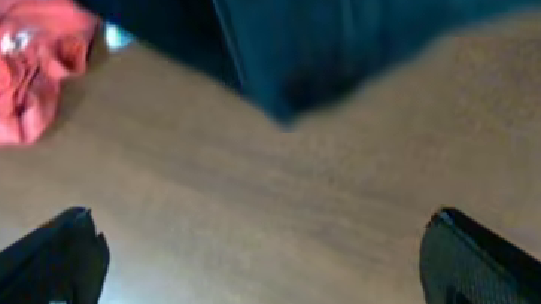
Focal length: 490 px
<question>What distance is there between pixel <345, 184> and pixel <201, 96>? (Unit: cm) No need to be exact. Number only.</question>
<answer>14</answer>
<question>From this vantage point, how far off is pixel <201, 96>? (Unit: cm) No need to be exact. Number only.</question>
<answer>39</answer>
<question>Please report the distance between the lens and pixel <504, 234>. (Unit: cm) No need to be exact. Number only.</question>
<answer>29</answer>
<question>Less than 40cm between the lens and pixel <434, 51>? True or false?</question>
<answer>true</answer>
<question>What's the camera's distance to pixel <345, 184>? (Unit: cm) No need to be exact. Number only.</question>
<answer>33</answer>
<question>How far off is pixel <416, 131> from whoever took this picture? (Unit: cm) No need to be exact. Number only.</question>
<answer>32</answer>
